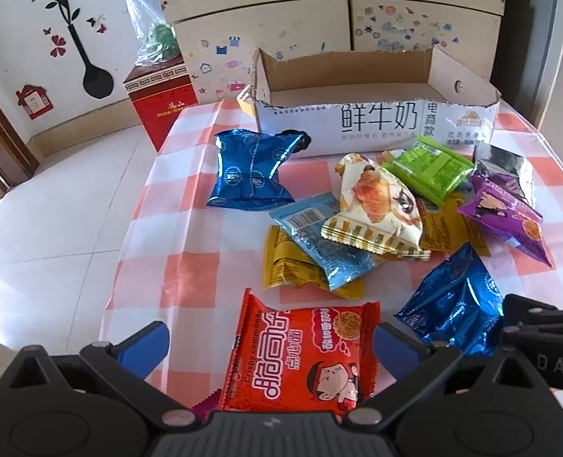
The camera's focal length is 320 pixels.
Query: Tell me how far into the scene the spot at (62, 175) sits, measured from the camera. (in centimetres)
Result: 95.8 centimetres
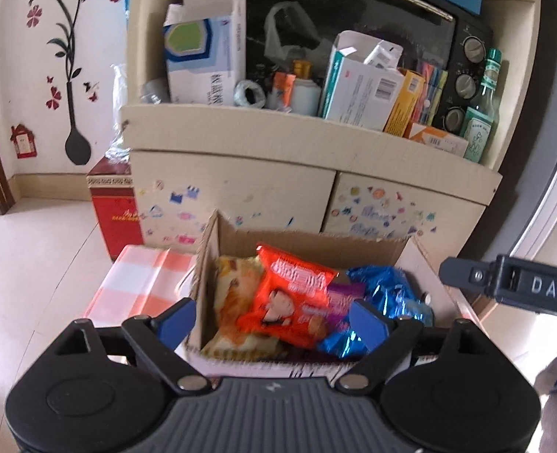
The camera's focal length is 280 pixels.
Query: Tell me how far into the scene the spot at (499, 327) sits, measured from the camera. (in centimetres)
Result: 38.5 centimetres
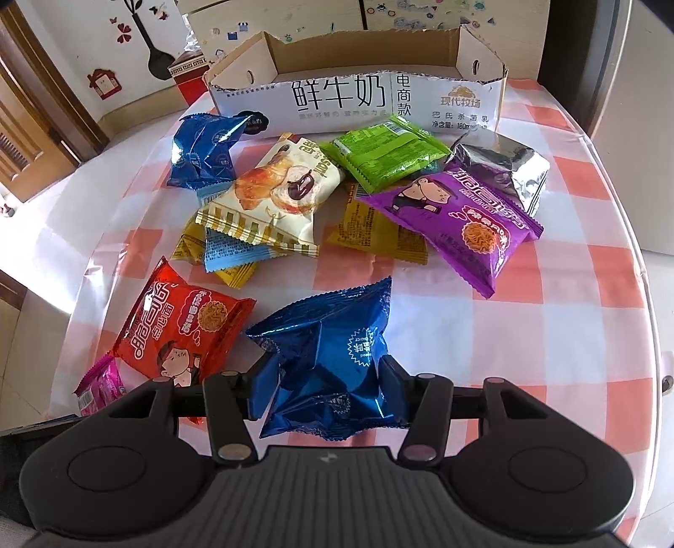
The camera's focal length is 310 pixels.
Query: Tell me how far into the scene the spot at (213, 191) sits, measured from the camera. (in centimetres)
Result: 23.9 centimetres
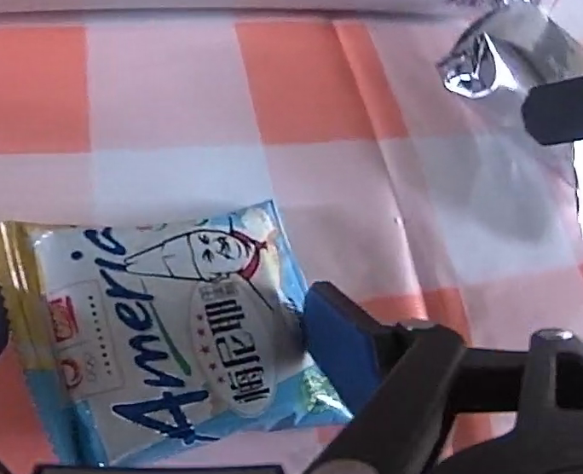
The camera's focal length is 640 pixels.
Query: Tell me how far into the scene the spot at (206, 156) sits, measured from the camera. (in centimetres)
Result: 19.7 centimetres
